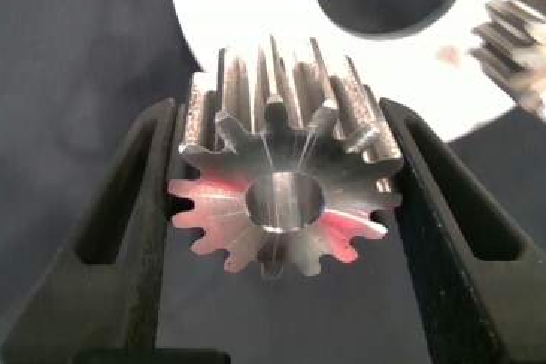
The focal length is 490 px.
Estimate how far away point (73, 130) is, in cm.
19.0
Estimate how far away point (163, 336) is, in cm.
24.9
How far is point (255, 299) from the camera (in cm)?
23.5
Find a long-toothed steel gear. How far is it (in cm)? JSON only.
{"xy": [288, 143], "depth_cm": 9.2}
